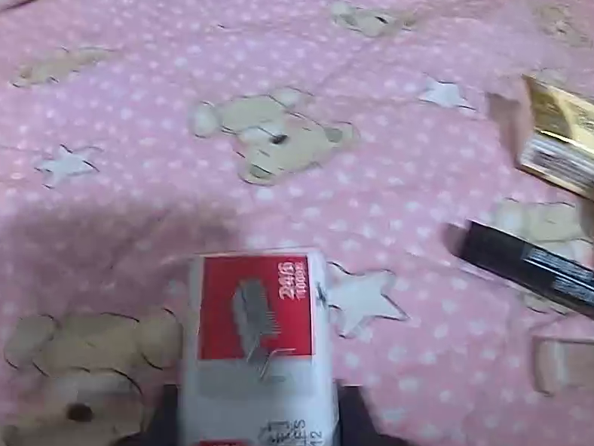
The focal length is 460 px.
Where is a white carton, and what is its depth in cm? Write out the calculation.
Position in the image: (258, 389)
Edges: (182, 382), (333, 382)
Size in pixels = 333 - 182 = 151 px
Real size ~ 3.7 cm
Depth = focal length * real size / size in pixels = 460 * 3.7 / 151 = 11.3 cm
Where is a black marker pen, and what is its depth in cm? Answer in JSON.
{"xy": [567, 283], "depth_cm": 13.1}
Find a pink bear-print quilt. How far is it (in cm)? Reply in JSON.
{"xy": [136, 99], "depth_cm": 19.5}
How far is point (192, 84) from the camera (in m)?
0.200
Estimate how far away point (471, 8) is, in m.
0.258
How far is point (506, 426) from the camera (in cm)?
11.8
